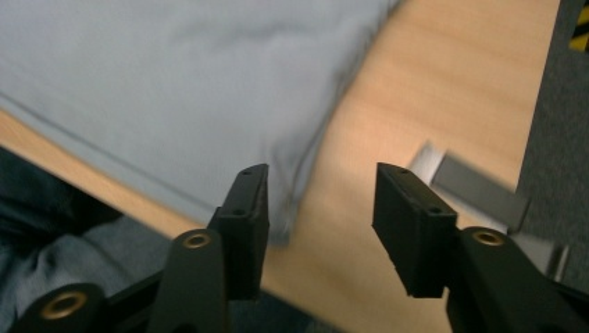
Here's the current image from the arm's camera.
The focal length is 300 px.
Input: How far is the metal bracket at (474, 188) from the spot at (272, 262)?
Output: About 0.106 m
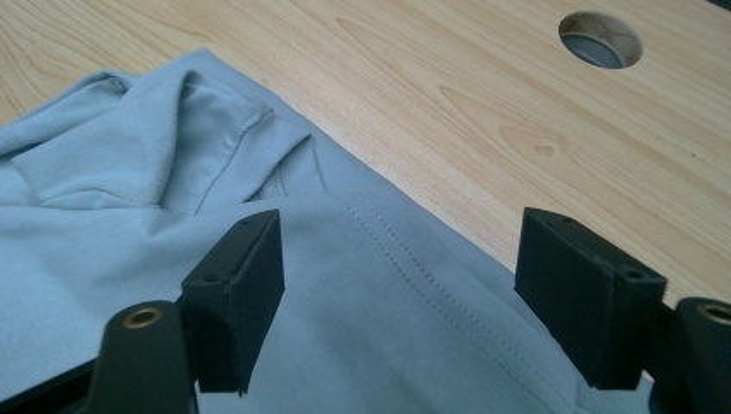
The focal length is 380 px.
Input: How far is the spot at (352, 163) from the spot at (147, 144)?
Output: About 0.077 m
